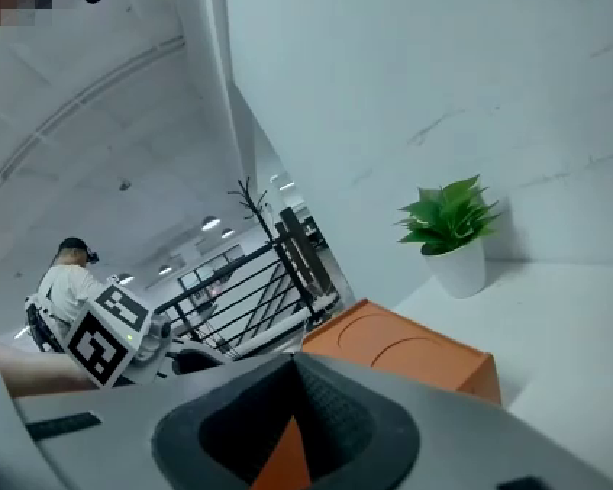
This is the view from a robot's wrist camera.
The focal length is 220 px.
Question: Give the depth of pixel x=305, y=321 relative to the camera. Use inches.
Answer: ~97.9 in

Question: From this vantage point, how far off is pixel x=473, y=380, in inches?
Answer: ~5.5 in

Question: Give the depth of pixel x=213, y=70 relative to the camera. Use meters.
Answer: ~1.407 m

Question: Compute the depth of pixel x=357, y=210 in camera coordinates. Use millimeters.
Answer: ~829 mm

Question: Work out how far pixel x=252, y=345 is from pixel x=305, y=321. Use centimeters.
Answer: ~71.6 cm

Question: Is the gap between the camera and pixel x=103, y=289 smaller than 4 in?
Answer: No

